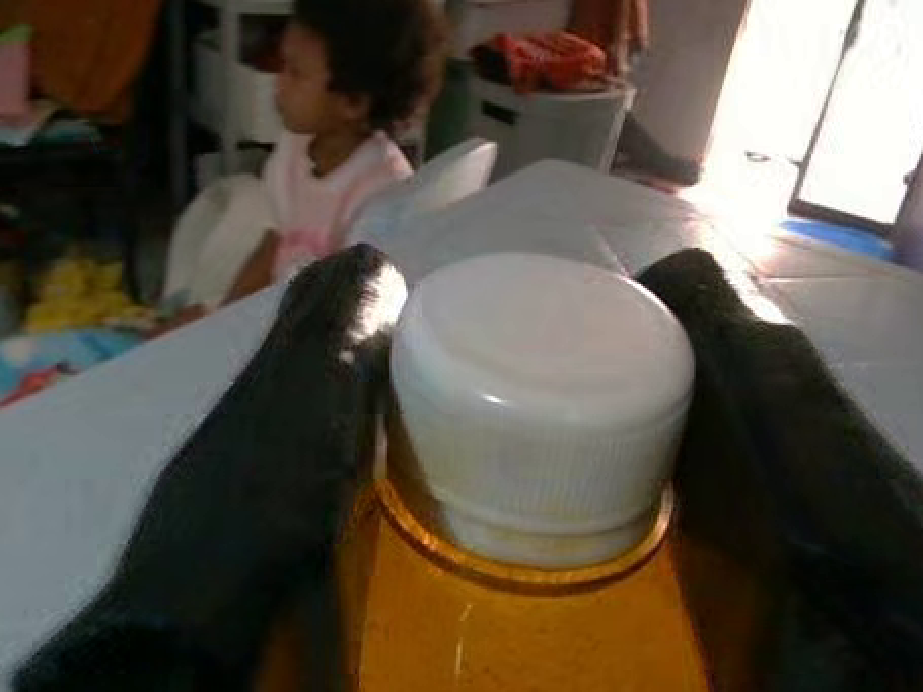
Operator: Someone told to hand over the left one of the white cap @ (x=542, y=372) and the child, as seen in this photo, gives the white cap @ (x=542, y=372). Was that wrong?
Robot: yes
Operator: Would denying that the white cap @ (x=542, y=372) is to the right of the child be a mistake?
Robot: yes
